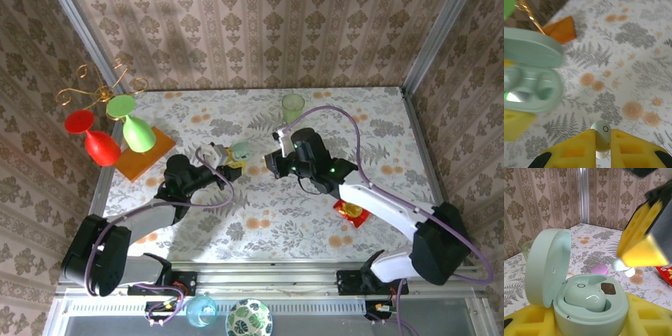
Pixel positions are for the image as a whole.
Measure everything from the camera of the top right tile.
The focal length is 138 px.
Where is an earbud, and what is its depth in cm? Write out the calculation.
Position in the image: (601, 132)
Edge pixels: (599, 120), (606, 157)
Size in the image = sqrt((606 - 599)**2 + (157 - 120)**2) = 38 px
True size ~ 2.8 cm
Distance = focal length * true size / size in the image = 138 * 2.8 / 38 = 10.2 cm
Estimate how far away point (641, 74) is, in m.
0.33
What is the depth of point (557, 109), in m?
0.35
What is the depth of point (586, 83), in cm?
36.4
